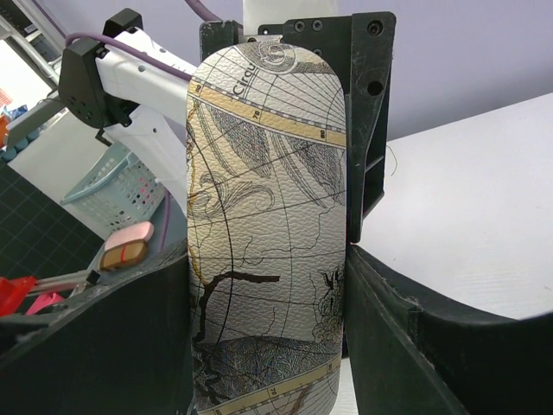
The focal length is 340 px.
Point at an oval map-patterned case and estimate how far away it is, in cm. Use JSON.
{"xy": [265, 125], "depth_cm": 11.4}
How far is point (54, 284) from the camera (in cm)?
89.4
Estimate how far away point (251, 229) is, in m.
0.113
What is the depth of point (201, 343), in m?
0.114
